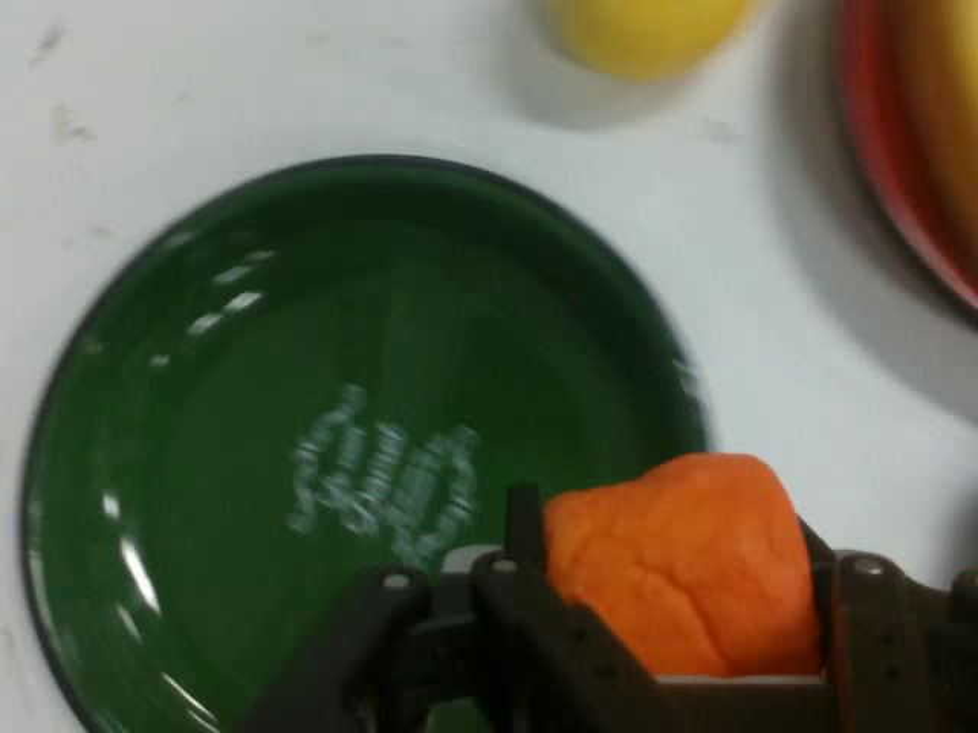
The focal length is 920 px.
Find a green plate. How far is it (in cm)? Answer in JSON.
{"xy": [185, 506], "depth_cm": 32.4}
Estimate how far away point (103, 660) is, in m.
0.306
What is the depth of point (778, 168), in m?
0.330
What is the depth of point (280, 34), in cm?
35.1
